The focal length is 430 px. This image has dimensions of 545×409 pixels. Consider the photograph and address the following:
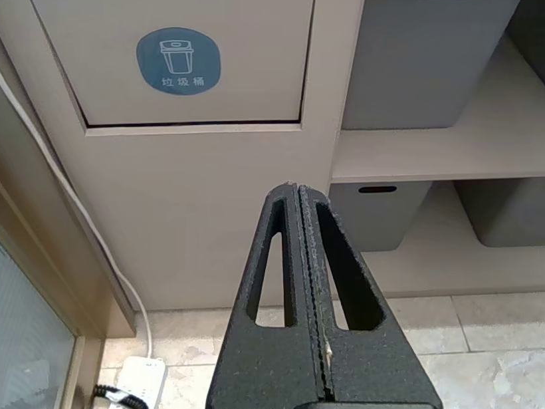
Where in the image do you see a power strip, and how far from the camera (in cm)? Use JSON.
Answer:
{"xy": [135, 387], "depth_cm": 87.7}

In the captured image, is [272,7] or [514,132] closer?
[272,7]

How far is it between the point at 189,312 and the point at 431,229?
0.658 metres

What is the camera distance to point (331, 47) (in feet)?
1.689

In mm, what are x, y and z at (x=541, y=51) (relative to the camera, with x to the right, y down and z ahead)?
(539, -307, 888)

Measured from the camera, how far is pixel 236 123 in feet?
2.006

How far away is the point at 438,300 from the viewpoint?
1.064 metres

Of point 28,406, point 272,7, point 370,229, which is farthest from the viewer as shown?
point 370,229

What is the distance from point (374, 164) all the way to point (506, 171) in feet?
0.734

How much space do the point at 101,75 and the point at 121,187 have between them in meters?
0.195

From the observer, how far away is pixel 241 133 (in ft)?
1.986

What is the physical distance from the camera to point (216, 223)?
755 mm

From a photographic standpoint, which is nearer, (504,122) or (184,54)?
(184,54)

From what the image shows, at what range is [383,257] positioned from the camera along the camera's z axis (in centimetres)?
108.9

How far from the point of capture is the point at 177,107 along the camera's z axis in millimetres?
579

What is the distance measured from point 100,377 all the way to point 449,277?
0.844 m

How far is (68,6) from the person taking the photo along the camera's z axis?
44.9 cm

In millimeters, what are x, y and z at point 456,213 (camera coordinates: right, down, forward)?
(495, 25, 1183)
